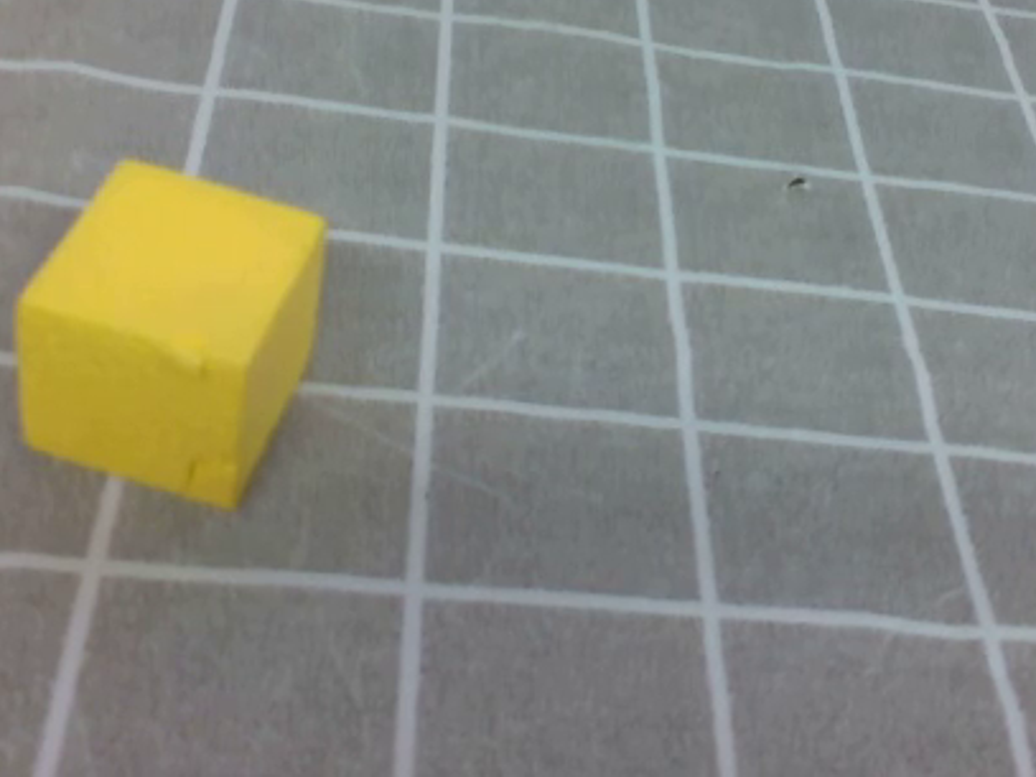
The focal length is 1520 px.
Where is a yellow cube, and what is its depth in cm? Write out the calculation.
Location: (169, 319)
Edges: (118, 475), (208, 183)
Span in pixels = √((208 - 118)² + (475 - 183)²) = 306 px
Physical span ≈ 4.9 cm
Distance from the camera = focal length × physical span / span in pixels = 1520 × 4.9 / 306 = 24.3 cm
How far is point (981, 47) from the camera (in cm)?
40.7
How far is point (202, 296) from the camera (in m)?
0.232
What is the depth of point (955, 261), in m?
0.335
